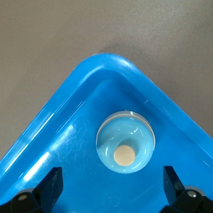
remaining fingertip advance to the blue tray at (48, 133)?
1.9 cm forward.
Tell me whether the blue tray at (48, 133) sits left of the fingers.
yes
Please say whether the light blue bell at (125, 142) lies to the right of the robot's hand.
yes
